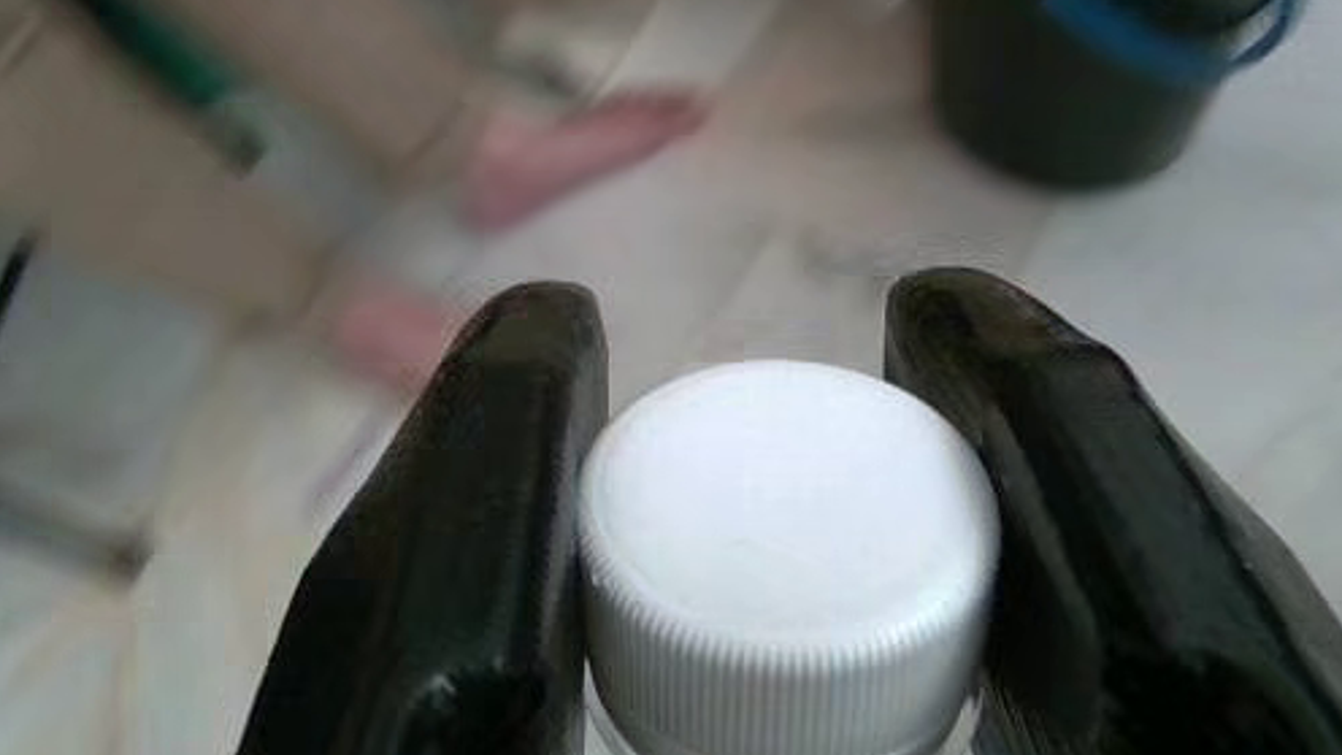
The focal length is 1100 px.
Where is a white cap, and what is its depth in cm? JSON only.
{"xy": [794, 523], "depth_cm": 7.0}
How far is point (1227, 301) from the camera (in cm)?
82.3
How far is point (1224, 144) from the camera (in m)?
0.89
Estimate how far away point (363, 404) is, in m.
0.89
